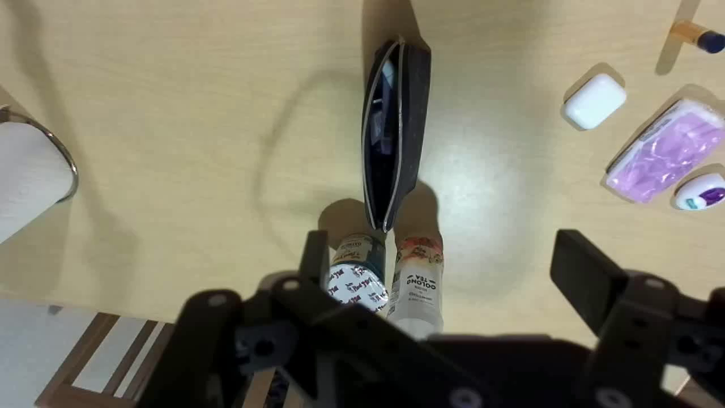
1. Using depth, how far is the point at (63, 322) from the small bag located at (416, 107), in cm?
208.3 cm.
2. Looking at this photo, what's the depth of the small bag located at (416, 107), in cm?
42.0 cm.
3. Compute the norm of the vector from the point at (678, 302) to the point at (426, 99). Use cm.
37.5 cm.
